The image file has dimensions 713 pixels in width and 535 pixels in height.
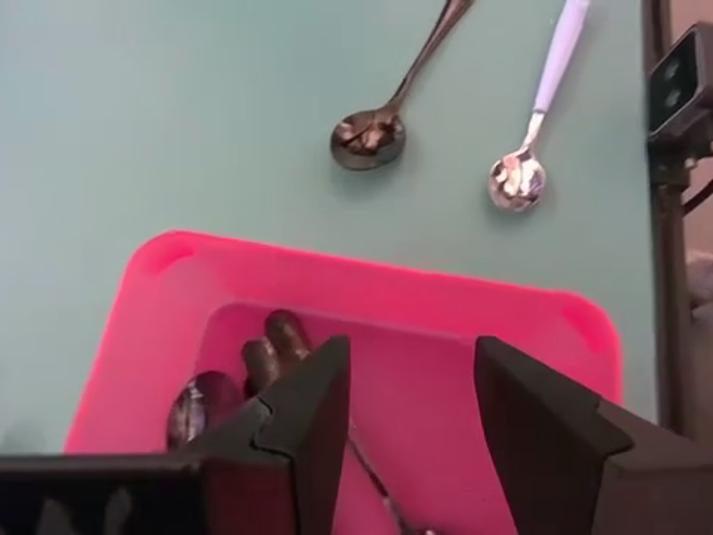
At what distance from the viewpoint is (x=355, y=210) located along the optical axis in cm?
26.8

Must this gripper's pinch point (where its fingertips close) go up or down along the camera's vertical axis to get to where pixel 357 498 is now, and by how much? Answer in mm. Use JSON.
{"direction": "down", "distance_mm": 86}

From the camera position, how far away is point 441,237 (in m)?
0.261

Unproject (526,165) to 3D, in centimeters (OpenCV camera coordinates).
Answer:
(9.4, -5.6, 26.4)

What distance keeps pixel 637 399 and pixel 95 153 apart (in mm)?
323

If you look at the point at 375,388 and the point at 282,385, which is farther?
the point at 375,388

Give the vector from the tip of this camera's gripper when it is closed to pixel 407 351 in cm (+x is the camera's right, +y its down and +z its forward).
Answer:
(1.3, 2.2, 13.2)

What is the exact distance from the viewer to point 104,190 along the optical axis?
0.906ft

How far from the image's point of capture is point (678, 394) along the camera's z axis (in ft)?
0.753

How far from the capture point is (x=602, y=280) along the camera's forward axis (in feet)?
0.821

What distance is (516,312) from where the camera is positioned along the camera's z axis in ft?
0.650

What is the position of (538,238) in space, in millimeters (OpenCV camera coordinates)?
(99, -16, 259)

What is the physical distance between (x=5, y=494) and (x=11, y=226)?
29.0cm

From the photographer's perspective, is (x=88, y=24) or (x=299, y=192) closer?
(x=299, y=192)

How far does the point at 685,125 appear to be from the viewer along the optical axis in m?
0.237

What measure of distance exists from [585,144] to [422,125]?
0.315 ft

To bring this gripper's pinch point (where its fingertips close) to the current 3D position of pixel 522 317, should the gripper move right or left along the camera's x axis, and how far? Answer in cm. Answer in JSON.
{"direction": "right", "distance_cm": 5.7}

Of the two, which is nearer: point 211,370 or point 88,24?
point 211,370

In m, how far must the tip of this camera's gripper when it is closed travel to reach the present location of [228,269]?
0.129

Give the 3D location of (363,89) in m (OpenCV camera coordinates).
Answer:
(0.004, -0.108, 0.293)

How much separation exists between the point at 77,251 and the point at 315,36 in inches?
7.56

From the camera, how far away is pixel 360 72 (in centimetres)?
29.8

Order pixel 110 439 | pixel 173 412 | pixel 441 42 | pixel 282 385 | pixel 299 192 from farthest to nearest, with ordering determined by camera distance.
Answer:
1. pixel 441 42
2. pixel 299 192
3. pixel 173 412
4. pixel 110 439
5. pixel 282 385

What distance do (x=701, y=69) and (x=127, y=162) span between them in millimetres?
306

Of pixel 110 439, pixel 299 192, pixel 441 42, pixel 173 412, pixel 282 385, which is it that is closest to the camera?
pixel 282 385

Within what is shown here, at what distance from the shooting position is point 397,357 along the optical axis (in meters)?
0.240
